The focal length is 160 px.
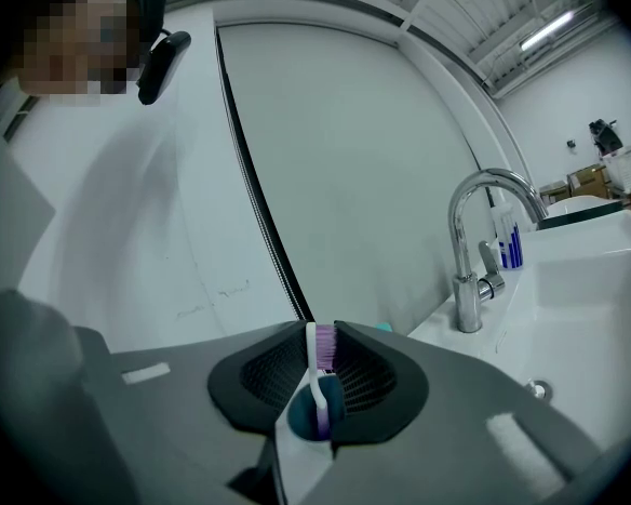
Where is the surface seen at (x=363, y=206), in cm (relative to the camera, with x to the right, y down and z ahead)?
(14.6, -14.1, 47.1)

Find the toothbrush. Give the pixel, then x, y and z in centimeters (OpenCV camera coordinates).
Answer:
[312,360], at (-0.2, 7.3, 9.9)

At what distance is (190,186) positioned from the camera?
0.634 feet

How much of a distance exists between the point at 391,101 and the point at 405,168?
18.18 inches

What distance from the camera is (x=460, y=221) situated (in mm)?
196

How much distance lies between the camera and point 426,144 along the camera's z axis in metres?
0.635

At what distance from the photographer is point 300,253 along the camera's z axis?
0.403 metres

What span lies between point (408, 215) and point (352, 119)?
43.0 cm

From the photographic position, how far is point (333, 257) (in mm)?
425

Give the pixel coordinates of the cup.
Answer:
[300, 415]

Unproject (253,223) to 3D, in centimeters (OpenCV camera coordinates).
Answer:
(-8.3, -3.9, 21.0)

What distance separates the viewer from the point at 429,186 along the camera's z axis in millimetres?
587

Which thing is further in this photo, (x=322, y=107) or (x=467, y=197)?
(x=322, y=107)

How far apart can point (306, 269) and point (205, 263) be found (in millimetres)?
244

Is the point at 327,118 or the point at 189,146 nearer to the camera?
the point at 189,146

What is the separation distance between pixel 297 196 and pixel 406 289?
439 mm

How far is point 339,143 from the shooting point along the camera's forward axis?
480mm

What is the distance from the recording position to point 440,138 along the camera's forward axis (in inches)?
27.52

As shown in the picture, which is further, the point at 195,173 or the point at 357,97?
the point at 357,97
